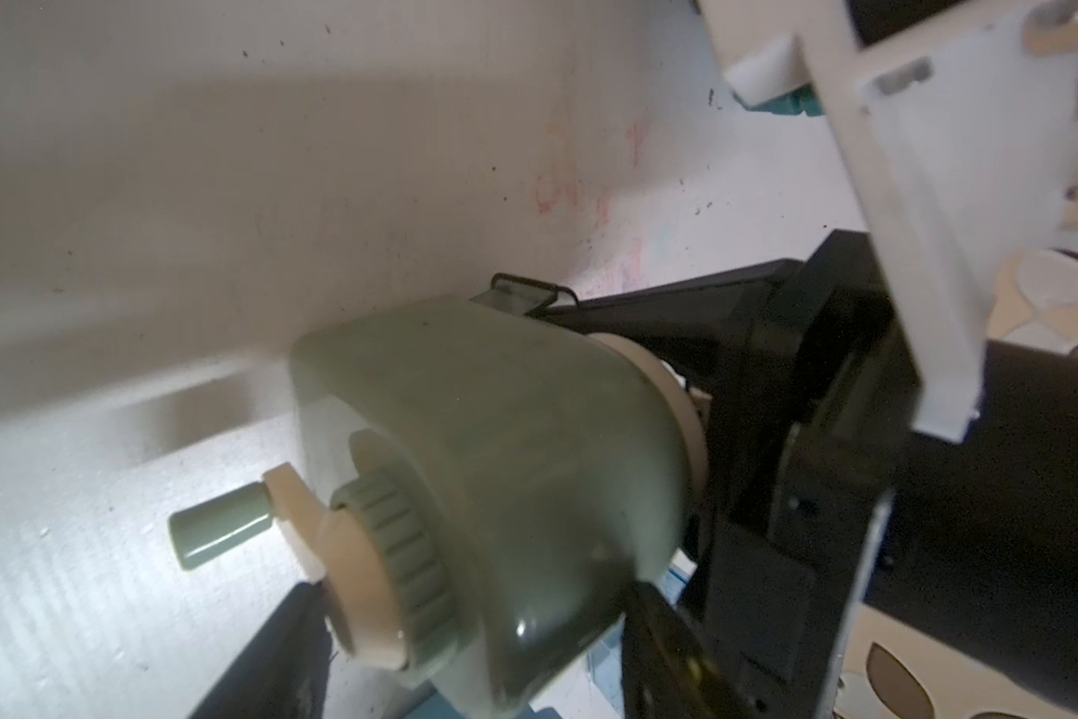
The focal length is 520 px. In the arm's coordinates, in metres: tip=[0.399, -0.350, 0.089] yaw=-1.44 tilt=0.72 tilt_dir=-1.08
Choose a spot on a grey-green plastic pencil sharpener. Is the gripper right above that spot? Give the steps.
Grey-green plastic pencil sharpener: at (496, 454)
Where the gripper would land: (474, 609)
Gap right in the picture ≈ 0.001 m
Gap up in the picture ≈ 0.031 m
Picture right, in the arm's axes = (cos(yaw), sin(yaw)) = (cos(-1.44), sin(-1.44)) = (0.130, -0.991)
Picture up, in the arm's axes = (-sin(yaw), cos(yaw)) = (0.991, 0.130)
Move = gap right × picture right + gap up × picture up = 0.001 × (0.130, -0.991) + 0.031 × (0.991, 0.130) = (0.031, 0.003) m
Goal = tip + move = (0.399, -0.350) + (0.031, 0.003) = (0.430, -0.347) m
Distance to move = √(0.031² + 0.003²) = 0.031 m
Lined up (within 0.02 m)? 0.031 ≥ 0.02, so no
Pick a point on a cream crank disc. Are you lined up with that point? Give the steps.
Cream crank disc: at (368, 574)
Where the gripper would land: (474, 609)
Gap right in the picture ≈ -0.020 m
Gap up in the picture ≈ 0.017 m
Picture right, in the arm's axes = (cos(yaw), sin(yaw)) = (cos(-1.44), sin(-1.44)) = (0.130, -0.991)
Picture up, in the arm's axes = (-sin(yaw), cos(yaw)) = (0.991, 0.130)
Move = gap right × picture right + gap up × picture up = -0.020 × (0.130, -0.991) + 0.017 × (0.991, 0.130) = (0.014, 0.022) m
Goal = tip + move = (0.399, -0.350) + (0.014, 0.022) = (0.413, -0.328) m
Distance to move = √(0.014² + 0.022²) = 0.026 m
Lined up (within 0.02 m)? 0.026 ≥ 0.02, so no
